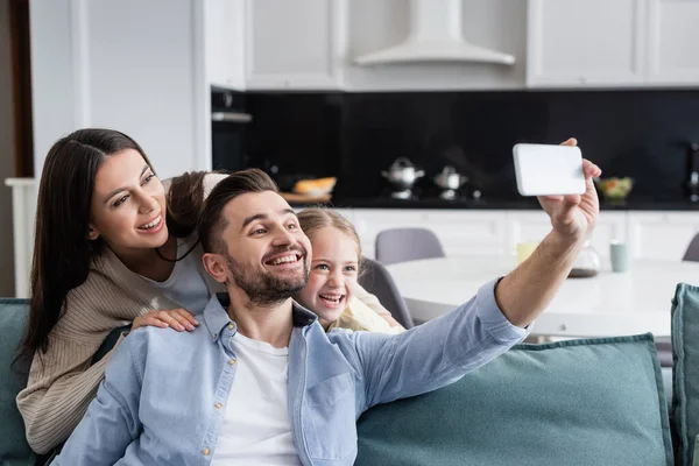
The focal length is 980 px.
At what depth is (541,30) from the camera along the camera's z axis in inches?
224

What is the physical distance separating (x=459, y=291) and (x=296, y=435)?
4.89 feet

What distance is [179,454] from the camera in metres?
1.70

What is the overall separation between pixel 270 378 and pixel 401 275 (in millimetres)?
1766

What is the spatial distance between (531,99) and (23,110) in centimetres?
380

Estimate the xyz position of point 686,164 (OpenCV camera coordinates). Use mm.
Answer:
(2069, -418, 6012)

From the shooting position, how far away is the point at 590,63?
18.6 feet

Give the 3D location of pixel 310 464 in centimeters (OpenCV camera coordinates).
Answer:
(-7, 40, 171)

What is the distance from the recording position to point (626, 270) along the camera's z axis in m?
3.56

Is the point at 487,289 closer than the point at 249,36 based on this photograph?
Yes

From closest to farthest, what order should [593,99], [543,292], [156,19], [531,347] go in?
[543,292], [531,347], [156,19], [593,99]

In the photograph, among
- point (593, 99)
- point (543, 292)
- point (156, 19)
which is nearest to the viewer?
point (543, 292)

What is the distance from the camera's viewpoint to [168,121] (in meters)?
5.14

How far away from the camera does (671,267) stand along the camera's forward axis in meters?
3.69

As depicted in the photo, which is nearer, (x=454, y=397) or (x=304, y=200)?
(x=454, y=397)

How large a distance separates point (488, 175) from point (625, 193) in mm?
875

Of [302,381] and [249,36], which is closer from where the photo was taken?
[302,381]

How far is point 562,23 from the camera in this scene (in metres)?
5.68

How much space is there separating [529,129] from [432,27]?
940mm

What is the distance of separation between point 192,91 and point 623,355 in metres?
3.68

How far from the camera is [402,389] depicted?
177cm

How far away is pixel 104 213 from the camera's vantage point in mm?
1955

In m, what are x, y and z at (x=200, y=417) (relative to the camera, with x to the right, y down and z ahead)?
(-0.26, 0.32, 1.72)
